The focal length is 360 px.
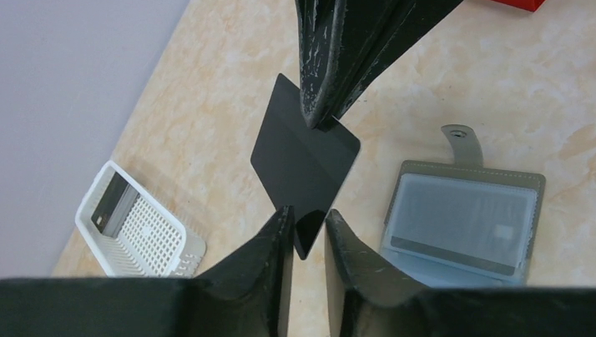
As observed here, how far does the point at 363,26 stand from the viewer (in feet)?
0.358

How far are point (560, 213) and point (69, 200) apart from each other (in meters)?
0.685

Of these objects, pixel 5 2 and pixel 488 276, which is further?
pixel 5 2

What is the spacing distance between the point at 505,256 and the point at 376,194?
11.2cm

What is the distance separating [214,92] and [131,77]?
233mm

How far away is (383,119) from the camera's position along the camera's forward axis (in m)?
0.336

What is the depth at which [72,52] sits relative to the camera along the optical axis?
588mm

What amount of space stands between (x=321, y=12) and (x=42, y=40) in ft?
1.980

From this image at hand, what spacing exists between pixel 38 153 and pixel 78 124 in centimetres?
7.4

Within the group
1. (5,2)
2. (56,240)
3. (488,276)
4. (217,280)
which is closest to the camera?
(217,280)

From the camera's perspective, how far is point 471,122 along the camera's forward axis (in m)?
0.285

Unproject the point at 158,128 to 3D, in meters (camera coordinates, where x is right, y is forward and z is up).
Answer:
(-0.225, 0.585, 0.064)

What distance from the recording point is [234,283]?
0.242ft

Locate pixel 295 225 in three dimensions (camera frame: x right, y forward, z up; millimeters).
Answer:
(-1, 150, -24)

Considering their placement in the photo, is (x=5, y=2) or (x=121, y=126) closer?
(x=5, y=2)

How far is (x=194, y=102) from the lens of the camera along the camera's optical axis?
21.71 inches

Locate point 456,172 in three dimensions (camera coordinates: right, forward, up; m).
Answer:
(0.121, 0.271, -0.003)

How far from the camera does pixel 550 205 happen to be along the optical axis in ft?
0.762

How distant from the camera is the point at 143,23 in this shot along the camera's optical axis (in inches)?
26.15

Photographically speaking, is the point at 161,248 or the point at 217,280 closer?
the point at 217,280

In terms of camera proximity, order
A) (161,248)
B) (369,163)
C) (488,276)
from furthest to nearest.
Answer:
(161,248) > (369,163) > (488,276)

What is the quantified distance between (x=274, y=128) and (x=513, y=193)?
0.564 ft

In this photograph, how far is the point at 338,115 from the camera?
0.463 ft
